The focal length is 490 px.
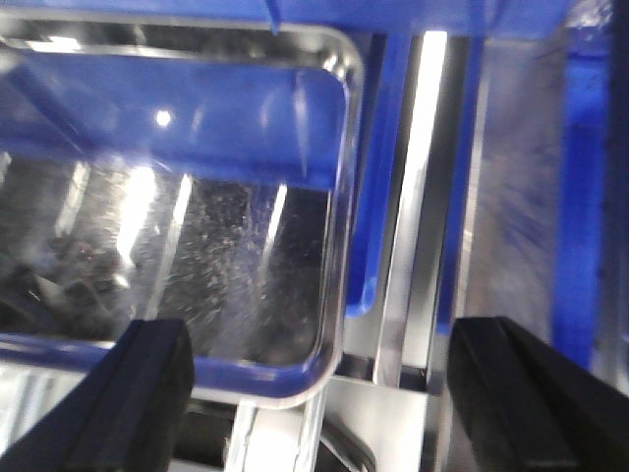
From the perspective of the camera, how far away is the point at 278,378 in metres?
0.223

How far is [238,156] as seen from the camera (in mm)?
271

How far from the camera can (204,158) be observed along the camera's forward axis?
273 mm

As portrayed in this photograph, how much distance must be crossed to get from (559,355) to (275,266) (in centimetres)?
16.5

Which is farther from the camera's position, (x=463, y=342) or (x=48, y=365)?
(x=48, y=365)

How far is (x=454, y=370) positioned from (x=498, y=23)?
186 millimetres

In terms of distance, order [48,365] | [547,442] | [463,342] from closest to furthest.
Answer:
1. [547,442]
2. [463,342]
3. [48,365]

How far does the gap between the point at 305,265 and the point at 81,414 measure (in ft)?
0.554

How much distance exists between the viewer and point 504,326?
10.6cm

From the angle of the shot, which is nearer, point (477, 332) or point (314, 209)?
point (477, 332)

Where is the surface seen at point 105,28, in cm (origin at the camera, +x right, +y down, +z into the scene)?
(-11.5, -10.7, 27.2)

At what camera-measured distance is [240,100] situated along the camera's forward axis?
10.97 inches

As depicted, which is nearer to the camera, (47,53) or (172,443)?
(172,443)

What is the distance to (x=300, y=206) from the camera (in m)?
0.265

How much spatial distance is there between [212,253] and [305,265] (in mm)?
48

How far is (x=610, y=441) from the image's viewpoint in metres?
0.067

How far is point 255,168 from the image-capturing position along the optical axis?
0.892ft

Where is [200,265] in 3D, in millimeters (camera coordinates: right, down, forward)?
(-58, 23, 248)

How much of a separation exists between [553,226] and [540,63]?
0.270 ft

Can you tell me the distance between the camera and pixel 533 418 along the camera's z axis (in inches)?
3.22

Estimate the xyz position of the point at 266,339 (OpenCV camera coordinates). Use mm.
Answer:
(-22, 57, 231)

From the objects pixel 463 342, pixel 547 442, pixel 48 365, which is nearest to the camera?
pixel 547 442

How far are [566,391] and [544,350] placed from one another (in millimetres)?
15
